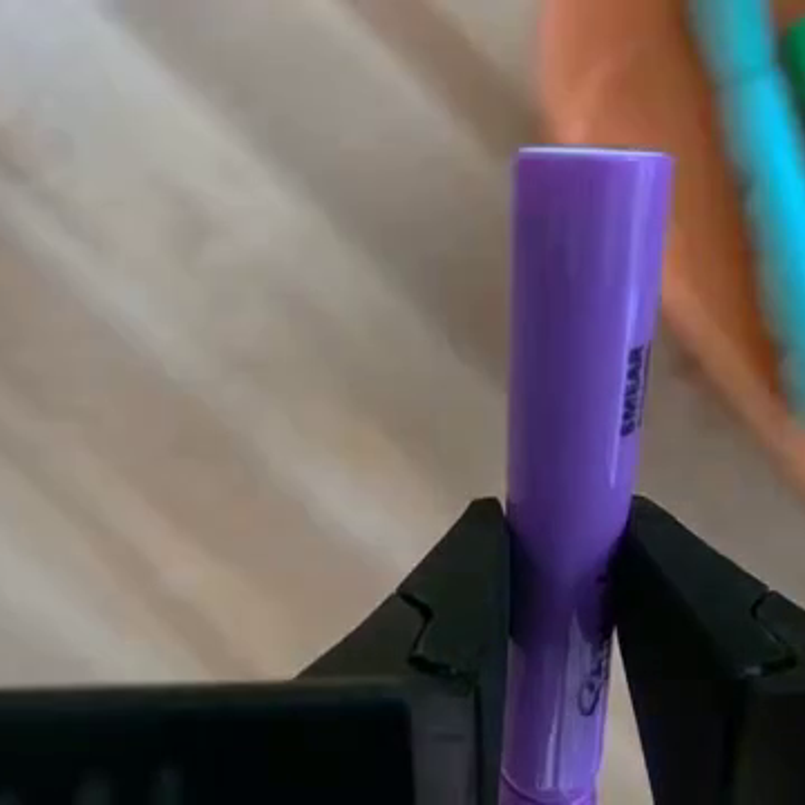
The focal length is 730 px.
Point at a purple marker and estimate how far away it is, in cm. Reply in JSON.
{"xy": [589, 191], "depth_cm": 7.3}
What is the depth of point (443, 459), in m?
0.20
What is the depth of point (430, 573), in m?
0.08
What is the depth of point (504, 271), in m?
0.20
